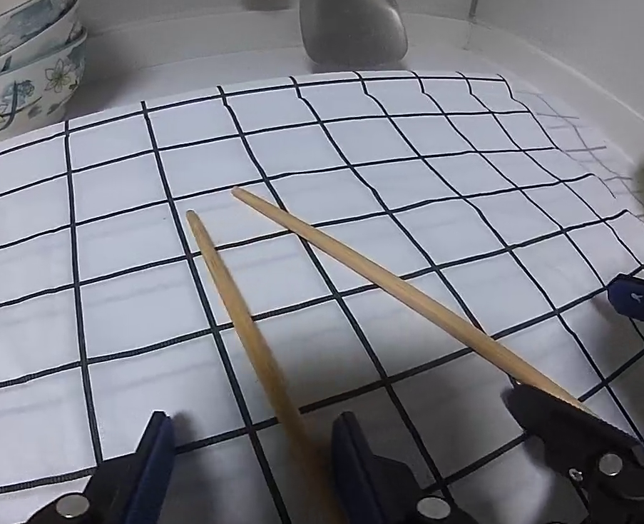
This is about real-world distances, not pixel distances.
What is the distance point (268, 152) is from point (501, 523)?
195 mm

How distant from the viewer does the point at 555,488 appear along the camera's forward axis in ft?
0.380

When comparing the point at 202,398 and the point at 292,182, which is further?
the point at 292,182

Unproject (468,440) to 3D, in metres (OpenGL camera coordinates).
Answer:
(0.049, -0.055, -0.126)

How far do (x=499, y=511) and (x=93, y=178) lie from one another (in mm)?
220

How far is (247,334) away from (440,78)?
0.252m

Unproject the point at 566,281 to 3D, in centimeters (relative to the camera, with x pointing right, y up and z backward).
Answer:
(11.9, -0.6, -18.7)

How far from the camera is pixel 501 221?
21.1cm

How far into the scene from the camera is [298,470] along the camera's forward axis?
114 mm

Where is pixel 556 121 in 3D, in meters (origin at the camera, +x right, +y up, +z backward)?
(0.199, 0.120, -0.317)

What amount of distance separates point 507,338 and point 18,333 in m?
0.185

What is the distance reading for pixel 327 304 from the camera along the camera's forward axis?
158 millimetres

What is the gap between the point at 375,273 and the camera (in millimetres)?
171

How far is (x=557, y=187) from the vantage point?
0.808ft

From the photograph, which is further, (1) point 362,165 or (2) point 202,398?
(1) point 362,165

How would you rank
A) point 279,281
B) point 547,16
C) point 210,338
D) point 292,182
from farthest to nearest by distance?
1. point 547,16
2. point 292,182
3. point 279,281
4. point 210,338

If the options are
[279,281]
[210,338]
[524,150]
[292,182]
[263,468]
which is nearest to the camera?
[263,468]

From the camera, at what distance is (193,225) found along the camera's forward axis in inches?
7.02

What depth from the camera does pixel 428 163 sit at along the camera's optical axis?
23.9cm

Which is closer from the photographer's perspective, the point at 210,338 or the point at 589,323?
the point at 210,338

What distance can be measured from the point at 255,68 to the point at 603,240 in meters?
0.279

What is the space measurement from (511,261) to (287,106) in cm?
15.0

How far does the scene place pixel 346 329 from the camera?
151mm
